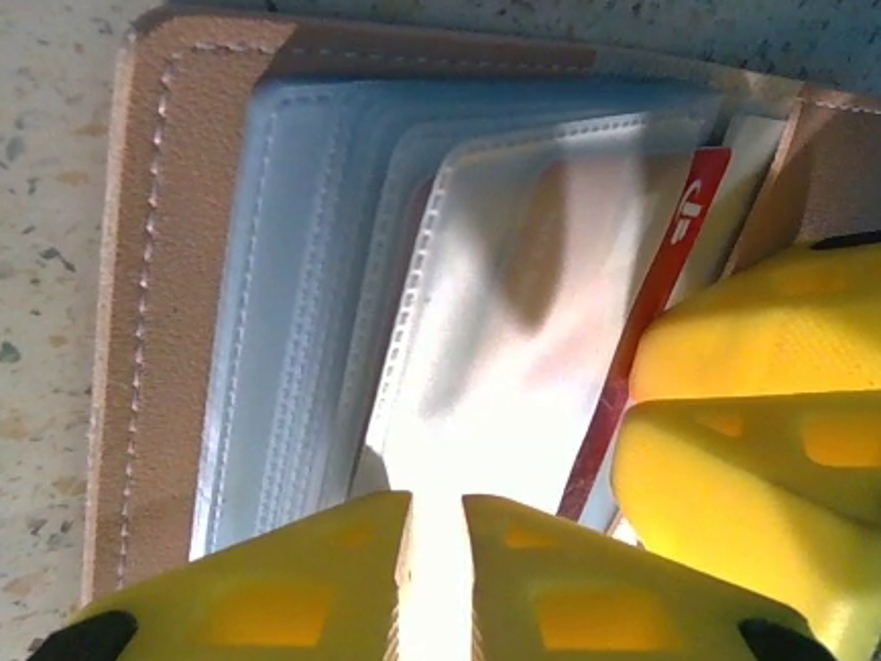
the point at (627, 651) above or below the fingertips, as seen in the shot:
Below.
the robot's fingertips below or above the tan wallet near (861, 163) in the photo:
Below.
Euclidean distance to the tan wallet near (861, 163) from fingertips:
108 millimetres.
